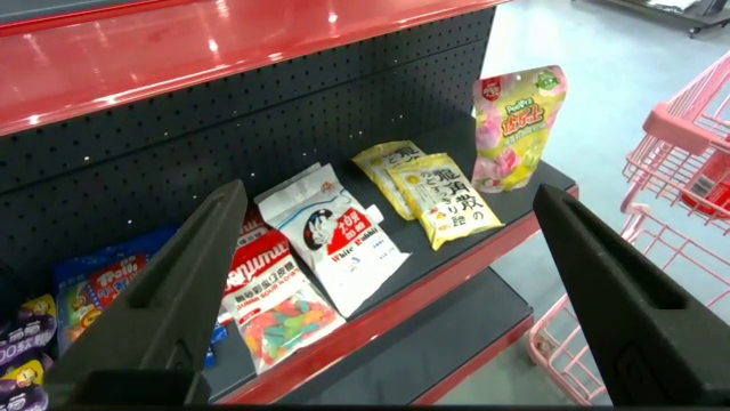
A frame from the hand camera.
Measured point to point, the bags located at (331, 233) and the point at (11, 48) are 42.8 centimetres apart.
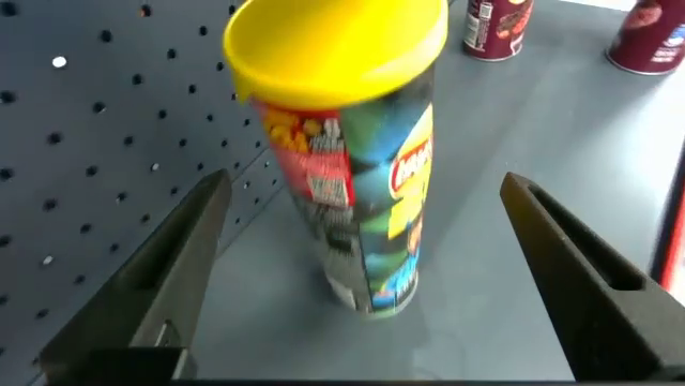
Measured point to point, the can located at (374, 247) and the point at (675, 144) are 31.1 centimetres apart.
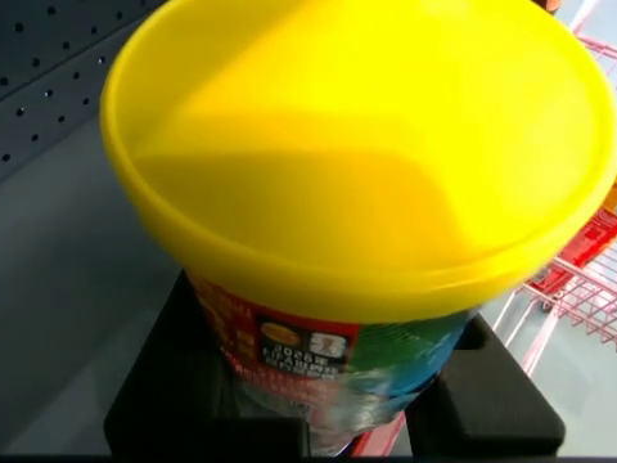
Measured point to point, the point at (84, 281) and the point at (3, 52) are 15.9 centimetres apart.
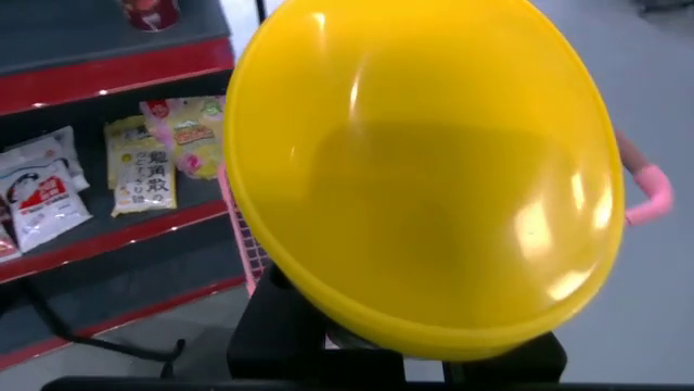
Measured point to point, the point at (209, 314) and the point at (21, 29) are 95.6 centimetres apart.
